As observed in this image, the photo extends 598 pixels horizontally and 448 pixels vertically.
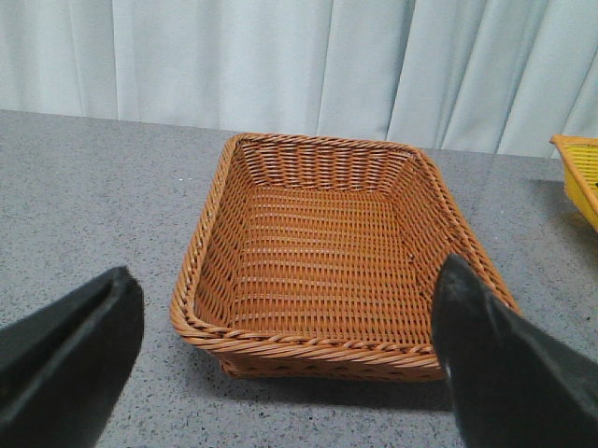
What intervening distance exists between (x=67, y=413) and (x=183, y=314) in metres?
0.222

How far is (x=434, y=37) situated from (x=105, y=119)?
20.28 inches

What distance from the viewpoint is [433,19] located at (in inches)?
25.46

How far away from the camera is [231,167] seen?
490 mm

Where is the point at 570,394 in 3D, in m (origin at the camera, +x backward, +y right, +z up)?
(-0.065, 0.038, -0.027)

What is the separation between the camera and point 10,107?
0.711m

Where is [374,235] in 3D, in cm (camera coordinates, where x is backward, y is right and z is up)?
(-48.9, 8.0, -3.5)

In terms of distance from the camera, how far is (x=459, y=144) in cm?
76.1

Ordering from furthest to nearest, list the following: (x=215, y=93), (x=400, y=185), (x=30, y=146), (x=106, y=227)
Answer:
(x=215, y=93) > (x=30, y=146) > (x=400, y=185) > (x=106, y=227)

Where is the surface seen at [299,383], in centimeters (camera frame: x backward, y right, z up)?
(-33.2, 0.0, -13.0)

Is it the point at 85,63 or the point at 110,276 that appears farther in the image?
the point at 85,63

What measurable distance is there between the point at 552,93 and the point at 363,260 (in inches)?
18.81

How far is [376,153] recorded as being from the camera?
1.838ft

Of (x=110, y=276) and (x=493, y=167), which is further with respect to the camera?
(x=493, y=167)

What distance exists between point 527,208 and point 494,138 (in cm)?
19.8

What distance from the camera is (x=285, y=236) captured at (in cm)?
47.4

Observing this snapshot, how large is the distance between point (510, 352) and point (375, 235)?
0.413 m

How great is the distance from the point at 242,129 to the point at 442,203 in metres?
0.394

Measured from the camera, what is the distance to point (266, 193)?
0.552 metres

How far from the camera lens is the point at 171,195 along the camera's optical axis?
544 millimetres

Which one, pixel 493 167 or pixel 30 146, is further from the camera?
pixel 493 167

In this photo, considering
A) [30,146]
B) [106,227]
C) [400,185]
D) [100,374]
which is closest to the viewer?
[100,374]

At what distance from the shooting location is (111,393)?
0.088m
